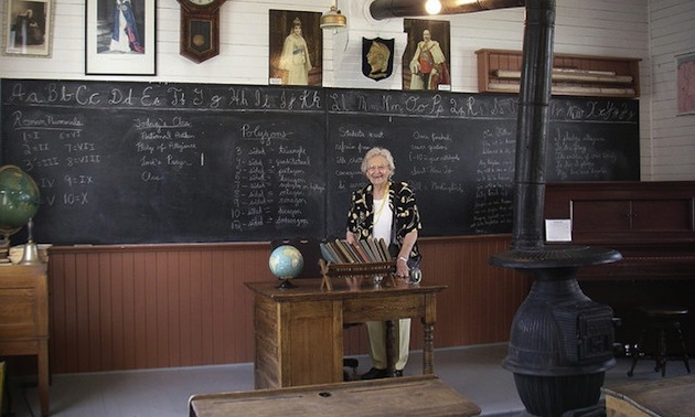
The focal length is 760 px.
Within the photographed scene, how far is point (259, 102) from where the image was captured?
6.49 meters

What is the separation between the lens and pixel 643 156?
25.4 feet

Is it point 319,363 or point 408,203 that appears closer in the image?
point 319,363

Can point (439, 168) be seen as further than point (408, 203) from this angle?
Yes

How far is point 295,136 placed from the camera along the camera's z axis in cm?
661

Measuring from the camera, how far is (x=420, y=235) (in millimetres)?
6969

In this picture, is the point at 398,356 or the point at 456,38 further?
the point at 456,38

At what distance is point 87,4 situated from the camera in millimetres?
6062

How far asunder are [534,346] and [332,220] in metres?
2.41

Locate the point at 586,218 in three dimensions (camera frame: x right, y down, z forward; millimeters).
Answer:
(2116, 93, 6770)

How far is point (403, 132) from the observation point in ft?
22.8

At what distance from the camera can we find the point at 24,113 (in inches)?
235

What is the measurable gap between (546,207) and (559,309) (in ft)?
6.65

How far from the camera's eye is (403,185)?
5586 millimetres

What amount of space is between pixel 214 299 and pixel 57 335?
1.26 meters

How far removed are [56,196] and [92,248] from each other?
49 cm

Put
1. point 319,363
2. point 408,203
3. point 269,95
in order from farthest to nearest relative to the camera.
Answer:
point 269,95
point 408,203
point 319,363

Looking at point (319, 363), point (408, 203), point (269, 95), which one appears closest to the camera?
point (319, 363)

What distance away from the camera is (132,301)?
20.4 ft

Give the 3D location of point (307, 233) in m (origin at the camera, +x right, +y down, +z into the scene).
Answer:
(-0.35, 0.22, 6.66)

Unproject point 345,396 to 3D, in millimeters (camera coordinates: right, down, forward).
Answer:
(-7, 744, 3023)

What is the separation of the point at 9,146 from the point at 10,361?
1.66 m

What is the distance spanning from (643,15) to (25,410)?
669 cm
